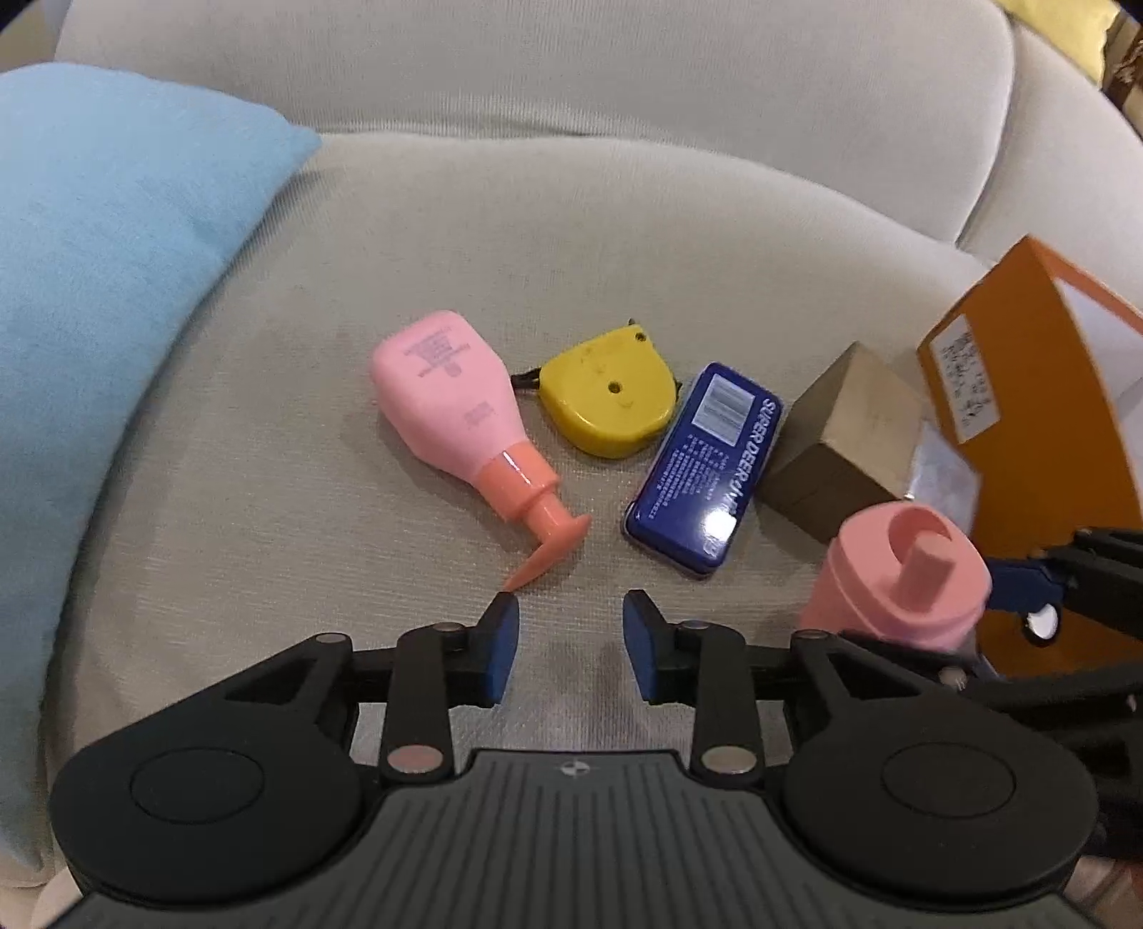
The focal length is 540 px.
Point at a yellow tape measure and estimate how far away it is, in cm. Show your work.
Pixel: (607, 401)
Edges: (579, 343), (643, 449)
Size in the image = √((643 − 579)² + (449 − 343)²) = 124 px
True size ≈ 4.8 cm
Depth = focal length × true size ÷ size in the image = 540 × 4.8 ÷ 124 = 20.9 cm
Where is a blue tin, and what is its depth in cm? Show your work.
Pixel: (703, 465)
Edges: (662, 445), (753, 493)
Size in the image = √((753 − 662)² + (493 − 445)²) = 103 px
True size ≈ 3.9 cm
Depth = focal length × true size ÷ size in the image = 540 × 3.9 ÷ 103 = 20.4 cm
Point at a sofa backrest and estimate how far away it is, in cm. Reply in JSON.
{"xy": [535, 66], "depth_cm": 27.9}
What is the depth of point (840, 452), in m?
0.165
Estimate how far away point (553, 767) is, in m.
0.062
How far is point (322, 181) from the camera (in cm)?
25.3
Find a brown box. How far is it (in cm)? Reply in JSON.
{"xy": [850, 442], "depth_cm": 16.7}
